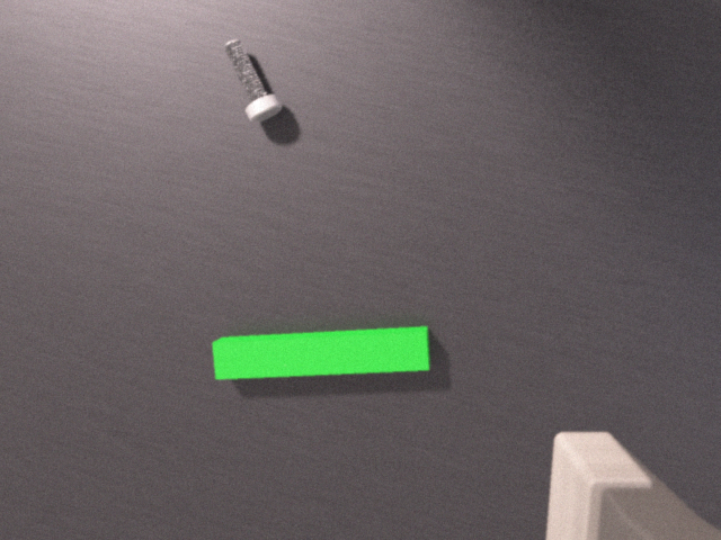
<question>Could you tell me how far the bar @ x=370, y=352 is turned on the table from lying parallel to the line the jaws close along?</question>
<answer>5°</answer>
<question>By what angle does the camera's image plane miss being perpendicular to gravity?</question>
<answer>10°</answer>
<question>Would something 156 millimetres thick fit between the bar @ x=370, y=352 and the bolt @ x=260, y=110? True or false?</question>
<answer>false</answer>
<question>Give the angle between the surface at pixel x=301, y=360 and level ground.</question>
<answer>0°</answer>
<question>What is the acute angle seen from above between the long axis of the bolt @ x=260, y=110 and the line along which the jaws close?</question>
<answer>63°</answer>
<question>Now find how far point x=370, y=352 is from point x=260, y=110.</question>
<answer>114 millimetres</answer>
